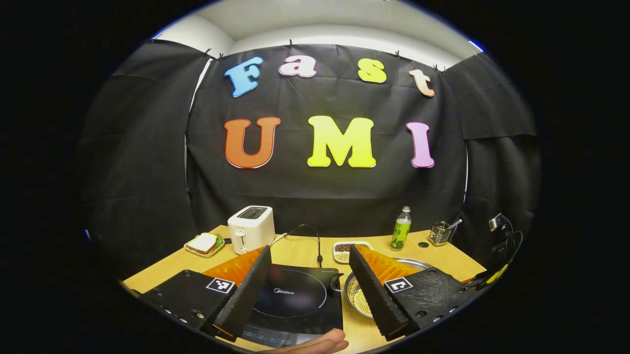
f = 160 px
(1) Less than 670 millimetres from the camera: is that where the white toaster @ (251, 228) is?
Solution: yes
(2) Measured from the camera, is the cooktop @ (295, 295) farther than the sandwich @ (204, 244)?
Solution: no
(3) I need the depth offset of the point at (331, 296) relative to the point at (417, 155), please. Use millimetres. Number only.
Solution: -439
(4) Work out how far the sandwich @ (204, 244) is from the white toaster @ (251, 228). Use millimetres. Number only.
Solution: 216
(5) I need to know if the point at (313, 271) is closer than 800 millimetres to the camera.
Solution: yes
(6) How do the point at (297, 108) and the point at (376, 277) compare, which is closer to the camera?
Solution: point at (376, 277)
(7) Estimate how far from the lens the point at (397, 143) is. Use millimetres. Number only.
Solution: 716
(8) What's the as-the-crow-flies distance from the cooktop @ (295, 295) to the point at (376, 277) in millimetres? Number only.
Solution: 305
